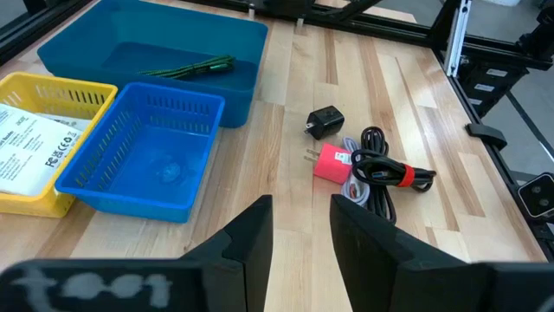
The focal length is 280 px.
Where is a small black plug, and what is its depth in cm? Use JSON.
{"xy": [325, 120], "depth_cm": 37.0}
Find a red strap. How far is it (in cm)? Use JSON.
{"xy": [407, 181], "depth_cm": 31.6}
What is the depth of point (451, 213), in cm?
34.2
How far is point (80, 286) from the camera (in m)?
0.035
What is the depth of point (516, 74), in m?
0.674
